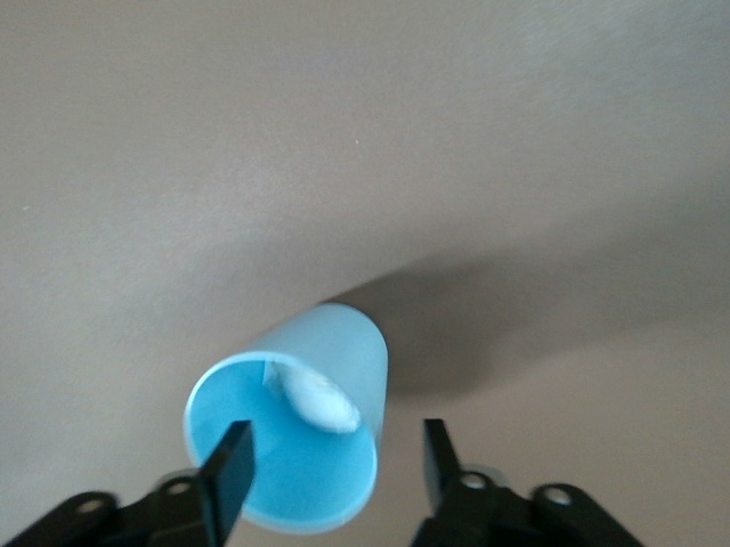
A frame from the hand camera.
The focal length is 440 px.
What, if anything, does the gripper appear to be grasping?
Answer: The gripper does not appear to be grasping anything, although one finger overlaps a light blue cup in the view.
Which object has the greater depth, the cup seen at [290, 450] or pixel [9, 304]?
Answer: Pixel [9, 304]
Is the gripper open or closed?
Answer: It is open.
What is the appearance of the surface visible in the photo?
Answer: It is a plain, smooth, greyish-beige surface.
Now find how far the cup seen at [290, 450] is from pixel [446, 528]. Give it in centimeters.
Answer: ~12.1 centimetres
